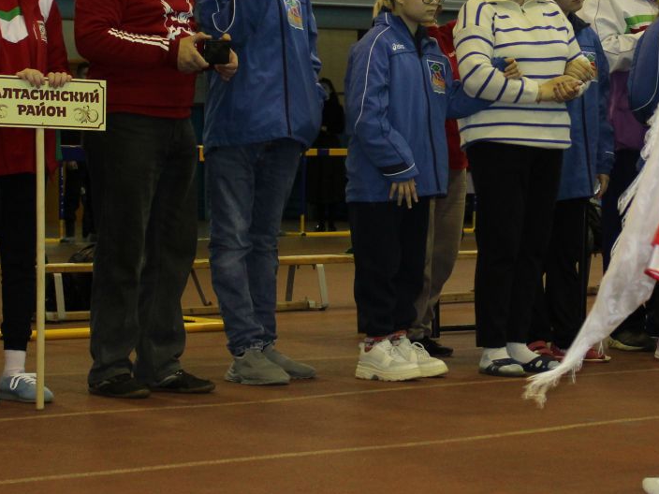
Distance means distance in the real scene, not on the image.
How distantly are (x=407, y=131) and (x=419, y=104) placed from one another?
0.46 ft

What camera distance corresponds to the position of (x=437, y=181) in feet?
24.7

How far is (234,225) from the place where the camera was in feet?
23.2

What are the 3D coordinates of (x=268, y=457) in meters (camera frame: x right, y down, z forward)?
(-0.19, 0.66, 5.56)

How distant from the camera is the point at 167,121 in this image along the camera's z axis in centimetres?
670

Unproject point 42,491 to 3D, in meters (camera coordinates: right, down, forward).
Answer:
(-0.81, 0.69, 5.07)

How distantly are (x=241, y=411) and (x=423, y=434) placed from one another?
0.86m

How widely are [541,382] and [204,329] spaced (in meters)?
4.65

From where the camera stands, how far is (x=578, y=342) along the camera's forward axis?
16.1 feet

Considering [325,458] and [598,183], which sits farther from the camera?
[598,183]

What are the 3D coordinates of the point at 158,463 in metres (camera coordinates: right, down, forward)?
(-0.52, 0.66, 5.47)

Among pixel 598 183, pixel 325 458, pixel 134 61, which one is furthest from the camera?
pixel 598 183

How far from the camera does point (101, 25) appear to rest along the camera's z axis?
6538 mm

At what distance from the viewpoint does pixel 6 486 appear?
5.15 metres

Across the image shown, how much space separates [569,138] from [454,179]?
926 mm

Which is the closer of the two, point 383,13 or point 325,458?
point 325,458

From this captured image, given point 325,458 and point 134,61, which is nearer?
point 325,458

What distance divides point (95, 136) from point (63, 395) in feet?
3.46

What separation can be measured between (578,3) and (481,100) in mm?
1147

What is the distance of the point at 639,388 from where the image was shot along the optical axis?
7017 millimetres

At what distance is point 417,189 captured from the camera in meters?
7.39

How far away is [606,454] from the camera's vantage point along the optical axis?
18.1 ft

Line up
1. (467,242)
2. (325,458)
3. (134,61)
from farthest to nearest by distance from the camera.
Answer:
(467,242) > (134,61) > (325,458)
